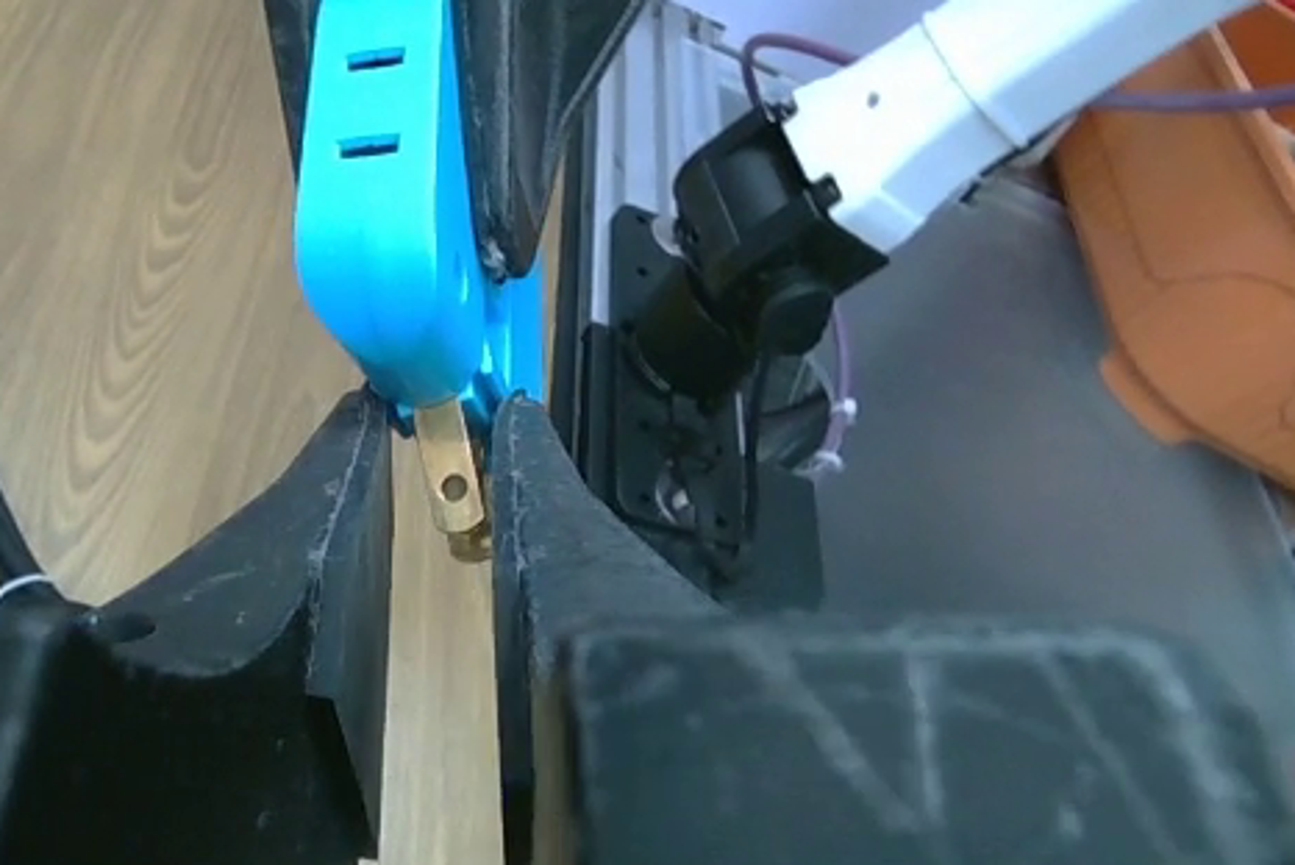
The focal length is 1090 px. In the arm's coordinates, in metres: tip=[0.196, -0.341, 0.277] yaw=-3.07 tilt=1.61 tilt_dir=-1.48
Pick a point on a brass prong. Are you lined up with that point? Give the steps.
Brass prong: pixel (446, 477)
Where the gripper would land if it went straight down: (446, 412)
Error right in the image ≈ -0.001 m
Error up in the image ≈ -0.014 m
Image right, in the arm's axes = (cos(yaw), sin(yaw)) = (cos(-3.07), sin(-3.07)) = (-0.997, -0.072)
Image up, in the arm's axes = (-sin(yaw), cos(yaw)) = (0.072, -0.997)
Move = error right · image right + error up · image up = -0.001 · (-0.997, -0.072) + (-0.014) · (0.072, -0.997) = (0.000, 0.014) m
New position = tip + move = (0.196, -0.341) + (0.000, 0.014) = (0.196, -0.327) m
Distance to move = √(0.000² + 0.014²) = 0.014 m
Lined up (within 0.02 m)? 0.014 < 0.02, so yes
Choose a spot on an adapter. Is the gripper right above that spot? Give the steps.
Adapter: pixel (384, 168)
Where the gripper would land if it went straight down: (446, 412)
Error right in the image ≈ -0.020 m
Error up in the image ≈ 0.005 m
Image right, in the arm's axes = (cos(yaw), sin(yaw)) = (cos(-3.07), sin(-3.07)) = (-0.997, -0.072)
Image up, in the arm's axes = (-sin(yaw), cos(yaw)) = (0.072, -0.997)
Move = error right · image right + error up · image up = -0.020 · (-0.997, -0.072) + 0.005 · (0.072, -0.997) = (0.020, -0.004) m
New position = tip + move = (0.196, -0.341) + (0.020, -0.004) = (0.216, -0.345) m
Distance to move = √(0.020² + (-0.004)²) = 0.02040 m
Lined up (within 0.02 m)? 0.02040 ≥ 0.02, so no
